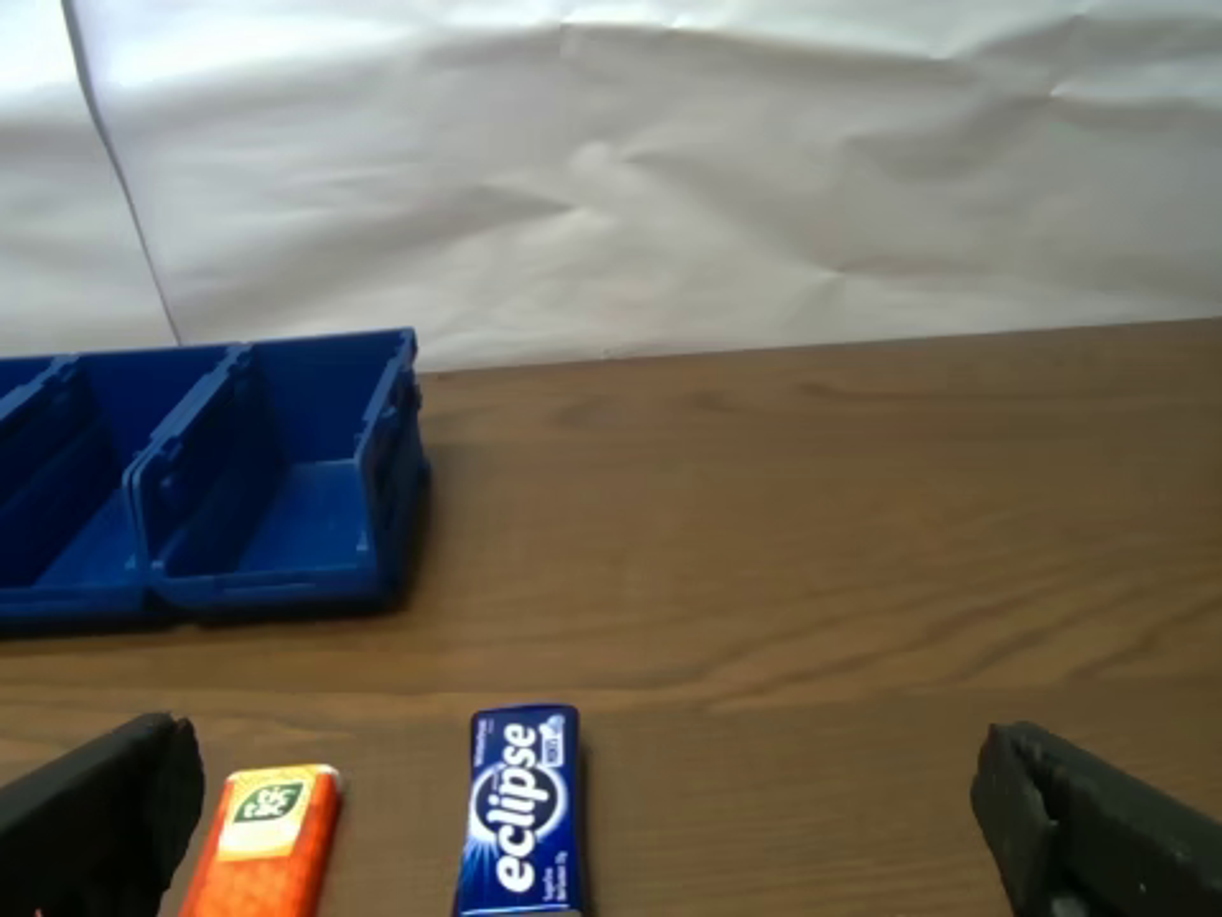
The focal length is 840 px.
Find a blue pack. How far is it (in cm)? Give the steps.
Location: (525, 857)
Opposite edges: (469, 811), (579, 809)
Size in the image = √((579 − 469)² + (811 − 809)²) = 110 px
Actual size ≈ 3.4 cm
Distance from the camera = focal length × actual size ÷ size in the image = 840 × 3.4 ÷ 110 = 26.0 cm
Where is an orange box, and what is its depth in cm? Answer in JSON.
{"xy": [258, 880], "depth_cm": 25.4}
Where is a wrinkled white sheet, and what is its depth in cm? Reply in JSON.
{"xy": [558, 179], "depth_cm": 55.2}
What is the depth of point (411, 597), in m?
0.395
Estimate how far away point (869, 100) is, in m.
0.536
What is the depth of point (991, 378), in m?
0.565
